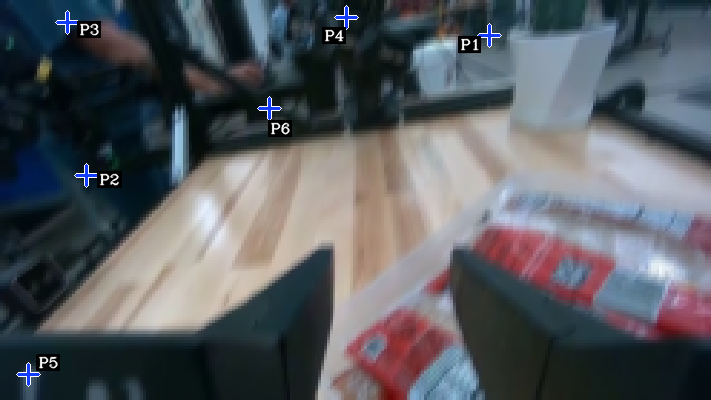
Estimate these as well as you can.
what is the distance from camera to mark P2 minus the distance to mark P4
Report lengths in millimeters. Approx. 246 mm
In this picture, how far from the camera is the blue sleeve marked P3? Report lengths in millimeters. Approx. 713 mm
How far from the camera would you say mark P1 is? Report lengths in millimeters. Approx. 4076 mm
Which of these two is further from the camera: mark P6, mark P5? Mark P6
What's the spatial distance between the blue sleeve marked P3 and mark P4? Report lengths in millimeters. Approx. 605 mm
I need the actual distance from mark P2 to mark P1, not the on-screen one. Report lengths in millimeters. Approx. 4323 mm
